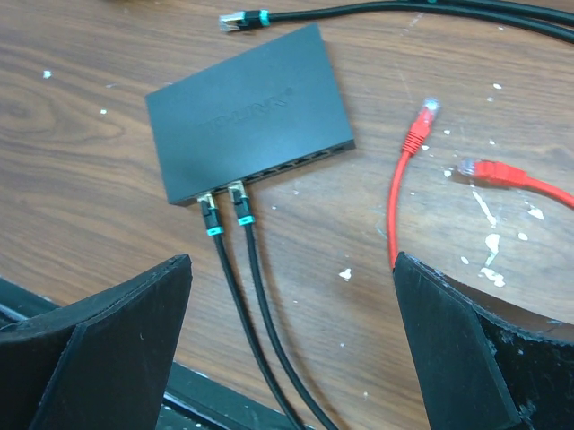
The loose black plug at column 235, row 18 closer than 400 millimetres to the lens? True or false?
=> true
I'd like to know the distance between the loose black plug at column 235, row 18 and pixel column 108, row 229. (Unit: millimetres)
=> Best guess: 225 millimetres.
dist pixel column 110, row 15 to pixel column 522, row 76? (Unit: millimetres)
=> Estimated: 377 millimetres.
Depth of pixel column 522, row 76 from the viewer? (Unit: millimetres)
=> Estimated at 254 millimetres.
